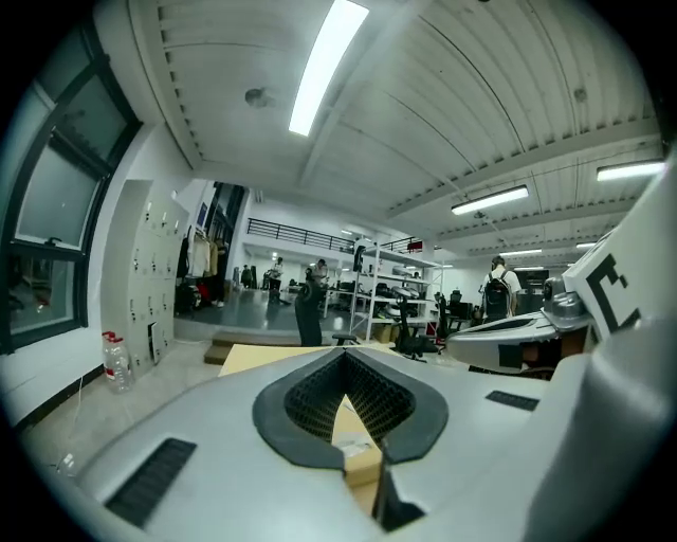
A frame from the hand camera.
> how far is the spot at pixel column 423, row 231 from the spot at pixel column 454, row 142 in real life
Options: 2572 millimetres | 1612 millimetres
2572 millimetres
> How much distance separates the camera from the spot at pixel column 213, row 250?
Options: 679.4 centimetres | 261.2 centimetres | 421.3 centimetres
261.2 centimetres
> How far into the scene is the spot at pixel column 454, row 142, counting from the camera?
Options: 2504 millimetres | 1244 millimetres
1244 millimetres
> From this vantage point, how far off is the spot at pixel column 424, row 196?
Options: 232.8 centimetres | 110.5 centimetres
232.8 centimetres
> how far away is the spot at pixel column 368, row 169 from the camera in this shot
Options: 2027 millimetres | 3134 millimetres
2027 millimetres
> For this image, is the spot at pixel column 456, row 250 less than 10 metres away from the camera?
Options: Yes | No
Yes
